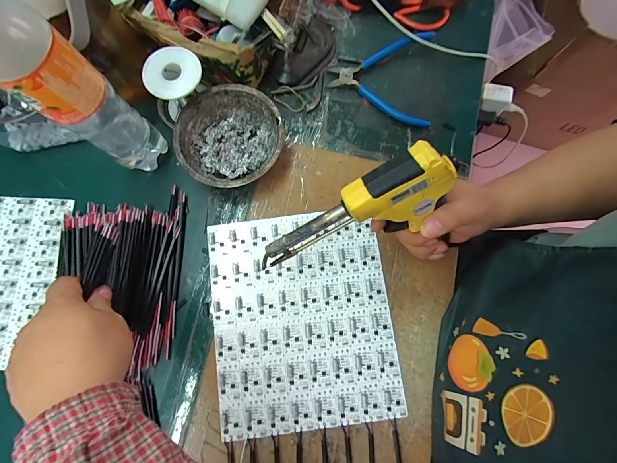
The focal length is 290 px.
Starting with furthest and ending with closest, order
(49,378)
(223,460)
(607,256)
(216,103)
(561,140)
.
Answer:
(561,140) → (216,103) → (223,460) → (607,256) → (49,378)

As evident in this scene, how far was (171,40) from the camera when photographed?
34.0 centimetres

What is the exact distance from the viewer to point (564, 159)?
0.317 meters

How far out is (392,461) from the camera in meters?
0.311

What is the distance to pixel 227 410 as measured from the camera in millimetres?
321

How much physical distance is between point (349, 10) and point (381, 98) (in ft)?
0.460

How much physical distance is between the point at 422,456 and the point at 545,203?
302 mm

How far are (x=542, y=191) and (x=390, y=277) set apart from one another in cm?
18.3

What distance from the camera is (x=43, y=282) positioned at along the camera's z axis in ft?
1.147

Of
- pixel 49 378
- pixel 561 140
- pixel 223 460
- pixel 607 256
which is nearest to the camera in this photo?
pixel 49 378

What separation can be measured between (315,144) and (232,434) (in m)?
0.354

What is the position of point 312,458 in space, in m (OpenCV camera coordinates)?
(0.004, 0.244, 0.314)

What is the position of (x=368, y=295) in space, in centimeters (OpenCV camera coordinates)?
(7.1, 7.5, 34.3)

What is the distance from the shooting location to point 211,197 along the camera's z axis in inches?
14.65

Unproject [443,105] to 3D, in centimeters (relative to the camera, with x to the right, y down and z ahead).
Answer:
(17.9, -16.7, 38.6)

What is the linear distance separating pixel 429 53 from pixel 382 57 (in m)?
0.067

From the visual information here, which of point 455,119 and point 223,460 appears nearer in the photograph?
point 223,460

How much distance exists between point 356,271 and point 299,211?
0.101 meters

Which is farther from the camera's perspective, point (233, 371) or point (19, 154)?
point (19, 154)

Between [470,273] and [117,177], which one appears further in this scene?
[117,177]

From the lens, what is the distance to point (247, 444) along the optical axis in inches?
12.43

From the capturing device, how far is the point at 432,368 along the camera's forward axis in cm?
32.8

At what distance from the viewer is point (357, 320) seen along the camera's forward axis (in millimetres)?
338
